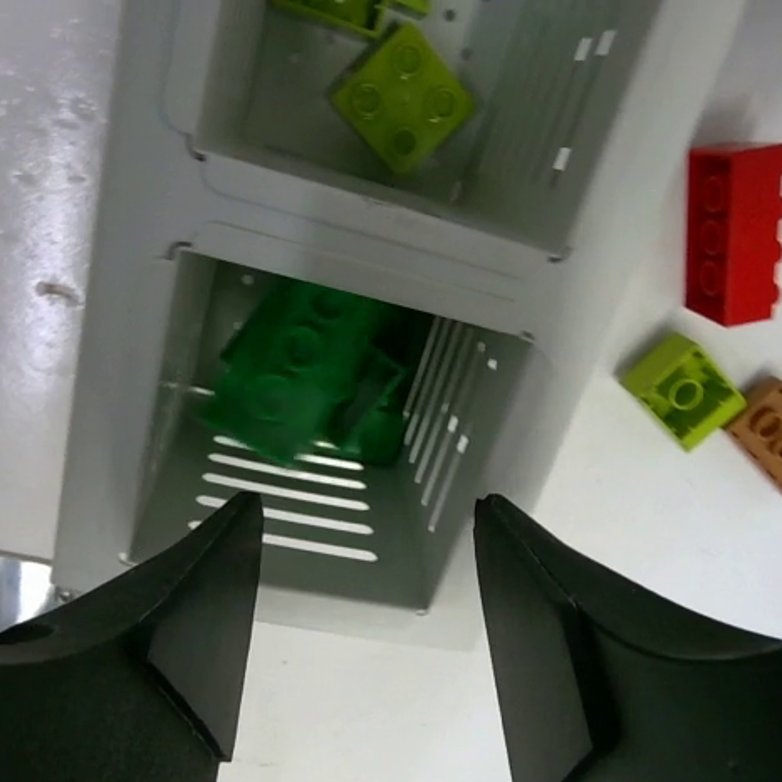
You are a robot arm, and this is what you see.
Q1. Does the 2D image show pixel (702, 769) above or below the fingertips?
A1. In the 2D image, pixel (702, 769) is below the fingertips.

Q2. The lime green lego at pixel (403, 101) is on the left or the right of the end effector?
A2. Right, that's it.

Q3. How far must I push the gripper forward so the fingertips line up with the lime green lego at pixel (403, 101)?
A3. Around 12.1 cm forward.

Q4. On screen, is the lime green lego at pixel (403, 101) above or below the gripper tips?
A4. In the image, the lime green lego at pixel (403, 101) is above the gripper tips.

